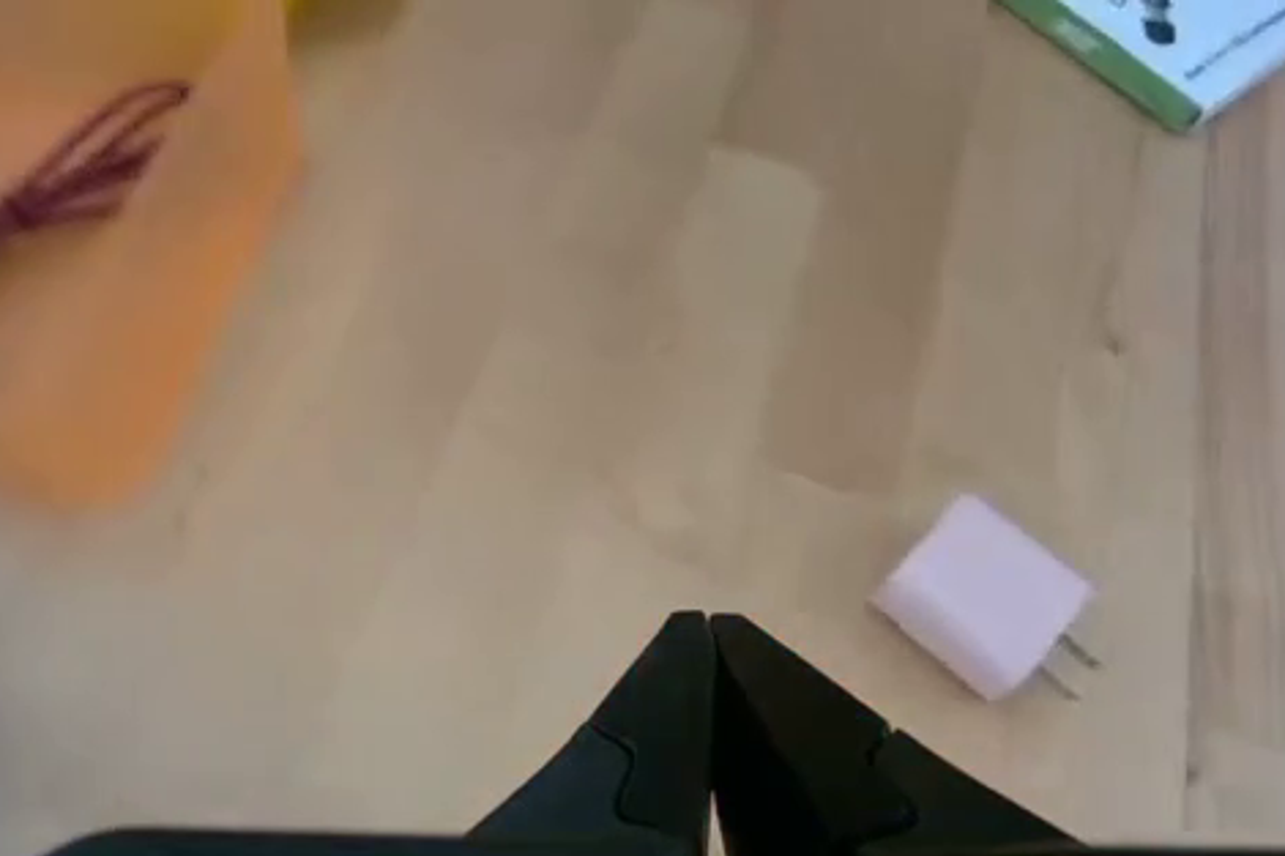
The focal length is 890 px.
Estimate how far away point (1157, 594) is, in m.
0.268
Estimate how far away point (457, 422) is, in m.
0.282
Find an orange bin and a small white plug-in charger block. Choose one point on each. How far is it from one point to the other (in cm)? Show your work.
Orange bin: at (6, 370), depth ≈ 28.2 cm
Small white plug-in charger block: at (980, 597), depth ≈ 23.7 cm
Difference in the image plane ≈ 30.1 cm
Depth difference = 28.2 − 23.7 = 4.5 cm
Total distance = √(difference in the image plane² + depth difference²) = √(30.1² + 4.5²) = 30.4 cm
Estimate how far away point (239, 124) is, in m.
0.275
